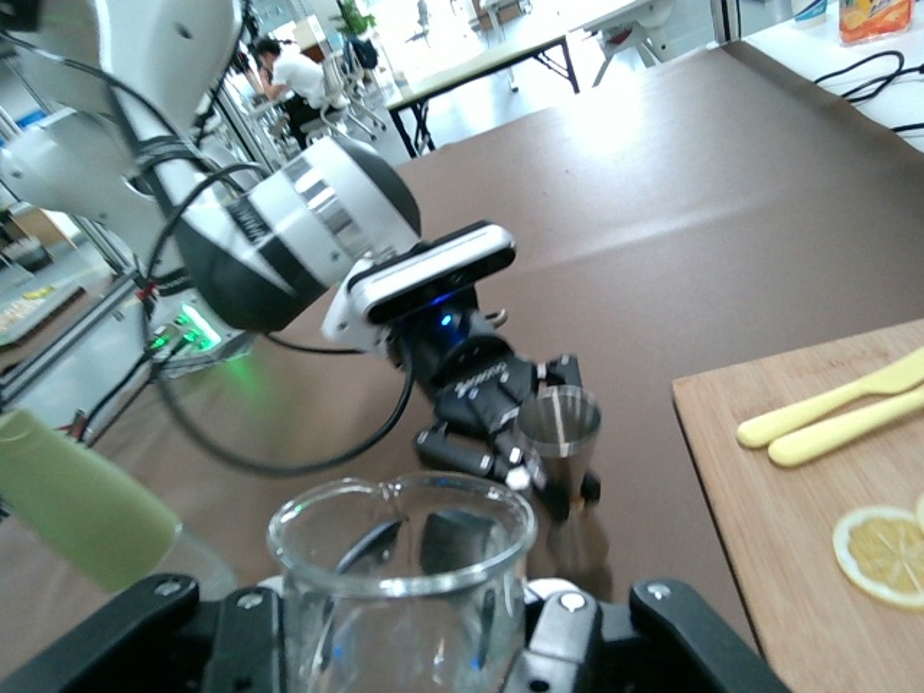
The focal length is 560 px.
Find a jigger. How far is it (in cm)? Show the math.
Location: (556, 425)
Opposite edges: (544, 470), (569, 385)
Apparent size = √((569 - 544)² + (470 - 385)²) = 89 px
True size ≈ 4.6 cm
Depth = focal length · true size / apparent size = 560 · 4.6 / 89 = 28.9 cm
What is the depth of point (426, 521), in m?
0.14
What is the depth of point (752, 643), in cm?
31.5
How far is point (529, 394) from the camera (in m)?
0.33
